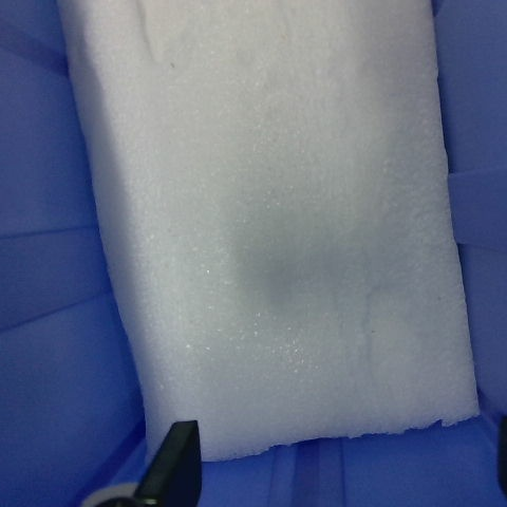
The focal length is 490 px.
Give the horizontal offset in the image from the fingertips to the foam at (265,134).
A. 3 centimetres right
B. 3 centimetres left
B.
How far is the foam in front of your fingers, counting only the gripper's forward direction?
A. 8 centimetres
B. 5 centimetres
A.
tell me up or down in the wrist image to point at the foam
A. up
B. down
A.
